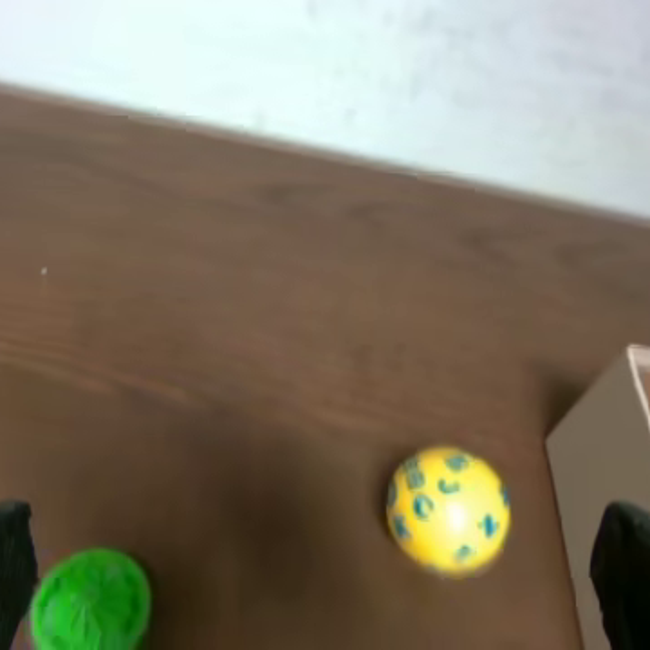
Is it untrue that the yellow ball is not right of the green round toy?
Yes.
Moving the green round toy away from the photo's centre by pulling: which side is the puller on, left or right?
Left.
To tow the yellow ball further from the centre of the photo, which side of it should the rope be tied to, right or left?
Right.
